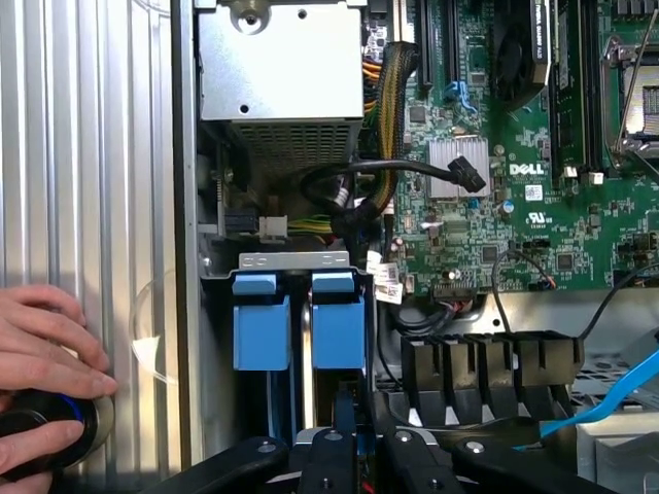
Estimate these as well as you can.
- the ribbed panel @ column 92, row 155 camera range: 32.5 centimetres
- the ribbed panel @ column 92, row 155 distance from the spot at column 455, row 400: 32.4 centimetres
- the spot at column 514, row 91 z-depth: 26.5 centimetres
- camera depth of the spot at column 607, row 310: 32.5 centimetres
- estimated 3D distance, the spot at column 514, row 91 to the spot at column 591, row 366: 22.4 centimetres
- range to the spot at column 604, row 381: 28.8 centimetres
